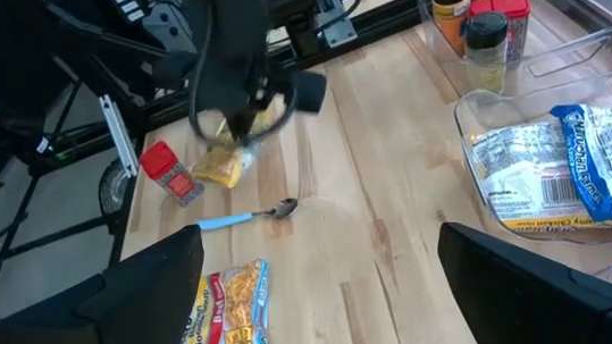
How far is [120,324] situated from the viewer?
0.207ft

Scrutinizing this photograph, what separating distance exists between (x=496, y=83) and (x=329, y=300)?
1.097 ft

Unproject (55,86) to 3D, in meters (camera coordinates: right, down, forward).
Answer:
(-2.055, -0.698, 2.960)

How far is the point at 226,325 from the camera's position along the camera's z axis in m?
0.372

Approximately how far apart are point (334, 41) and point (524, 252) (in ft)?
2.029

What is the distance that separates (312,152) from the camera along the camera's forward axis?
0.542 m

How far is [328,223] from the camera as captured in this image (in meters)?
0.458

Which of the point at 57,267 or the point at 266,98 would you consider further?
the point at 57,267

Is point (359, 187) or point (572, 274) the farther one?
point (359, 187)

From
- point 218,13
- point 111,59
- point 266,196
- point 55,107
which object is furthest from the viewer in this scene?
point 55,107

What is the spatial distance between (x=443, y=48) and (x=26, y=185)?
2.814 m

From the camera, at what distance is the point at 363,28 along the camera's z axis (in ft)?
2.169

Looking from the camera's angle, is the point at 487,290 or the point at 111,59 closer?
the point at 487,290

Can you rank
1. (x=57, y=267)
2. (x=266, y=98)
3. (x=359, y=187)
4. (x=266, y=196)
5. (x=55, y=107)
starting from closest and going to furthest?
1. (x=266, y=98)
2. (x=359, y=187)
3. (x=266, y=196)
4. (x=57, y=267)
5. (x=55, y=107)

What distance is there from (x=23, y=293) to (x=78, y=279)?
36.0cm

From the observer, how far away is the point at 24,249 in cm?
199.6

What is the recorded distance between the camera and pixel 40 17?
537 mm

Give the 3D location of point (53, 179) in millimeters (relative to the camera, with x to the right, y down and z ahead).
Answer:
(-1648, 51, 2350)

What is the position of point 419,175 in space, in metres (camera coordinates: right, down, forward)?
(0.139, 0.004, 0.457)

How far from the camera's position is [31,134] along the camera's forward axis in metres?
0.716

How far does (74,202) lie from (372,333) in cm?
225.6

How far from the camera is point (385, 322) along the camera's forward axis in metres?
0.365

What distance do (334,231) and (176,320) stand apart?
37.1 centimetres
